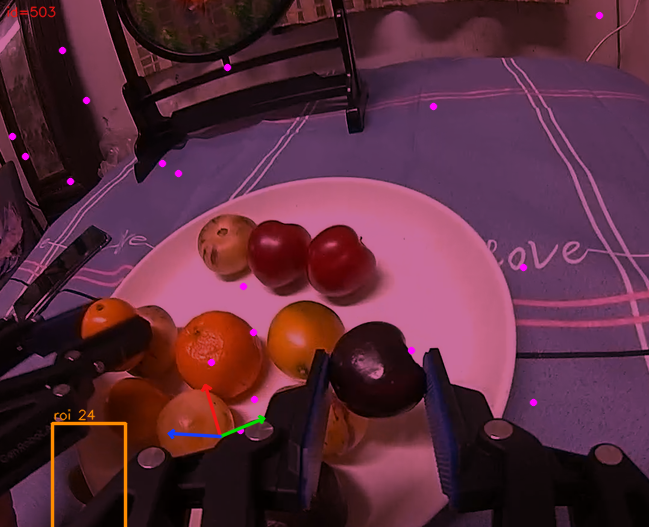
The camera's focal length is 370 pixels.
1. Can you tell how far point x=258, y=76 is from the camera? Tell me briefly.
110.1 cm or so.
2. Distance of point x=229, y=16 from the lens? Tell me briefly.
Somewhere near 40.7 cm.
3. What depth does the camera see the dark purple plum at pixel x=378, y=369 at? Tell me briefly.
Its depth is about 10.4 cm.
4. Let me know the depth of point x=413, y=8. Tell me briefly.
Roughly 84.0 cm.
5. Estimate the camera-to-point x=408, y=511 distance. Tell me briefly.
Maybe 10.4 cm.
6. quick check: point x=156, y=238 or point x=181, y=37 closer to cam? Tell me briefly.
It looks like point x=156, y=238 is nearer.
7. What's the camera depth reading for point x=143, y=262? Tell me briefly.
I'd estimate 25.7 cm.
